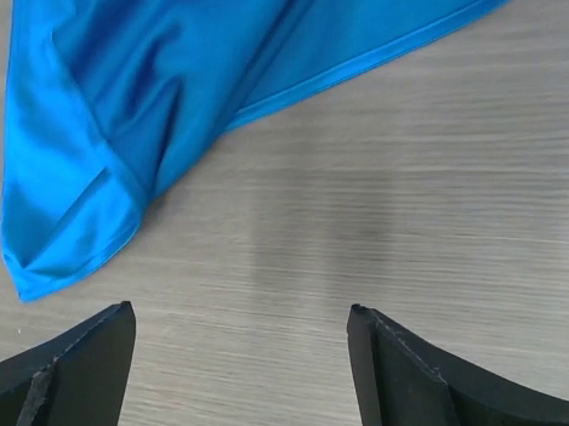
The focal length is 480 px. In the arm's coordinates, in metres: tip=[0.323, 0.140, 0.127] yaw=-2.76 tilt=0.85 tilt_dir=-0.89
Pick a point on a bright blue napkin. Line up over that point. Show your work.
Bright blue napkin: at (134, 67)
Spot straight below the gripper: (311, 284)
Gap right in the image ≈ -0.086 m
Gap up in the image ≈ 0.111 m
Image right, in the arm's axes = (cos(yaw), sin(yaw)) = (cos(-2.76), sin(-2.76)) = (-0.928, -0.372)
Image up, in the arm's axes = (-sin(yaw), cos(yaw)) = (0.372, -0.928)
Move = gap right × image right + gap up × image up = -0.086 × (-0.928, -0.372) + 0.111 × (0.372, -0.928) = (0.121, -0.071) m
New position = tip + move = (0.323, 0.140) + (0.121, -0.071) = (0.444, 0.069) m
Length of the move = √(0.121² + (-0.071)²) = 0.140 m
Lined up to begin with (within 0.02 m)? 0.140 ≥ 0.02, so no
